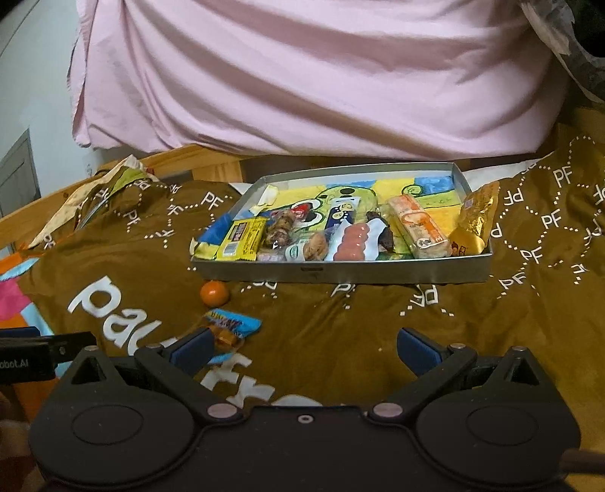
Q1. Which object has the greater depth, the brown blanket at pixel (340,333) or the orange-and-white wafer pack at pixel (418,226)? Return JSON.
A1. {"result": "orange-and-white wafer pack"}

Q2. Does the camera see the gold pouch at pixel (474,219) from a shorter distance than point (437,70)? Return JSON.
A2. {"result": true}

Q3. From where this photo was taken, how far away is the pink sheet at pixel (302,76)? Use metres. Round it. Return JSON.
A3. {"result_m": 0.42}

Q4. What's the range from the camera to the shallow metal tray at pixel (340,273)? Use metres. Round it. Return JSON.
A4. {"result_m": 0.28}

Q5. Does the camera see point (328,192) at a greater distance than the yellow wrapped bar at pixel (242,240)? Return JSON.
A5. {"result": true}

Q6. From this vantage point, how far off is the small orange ball at pixel (214,293)? Use metres. Round it. Return JSON.
A6. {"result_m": 0.30}

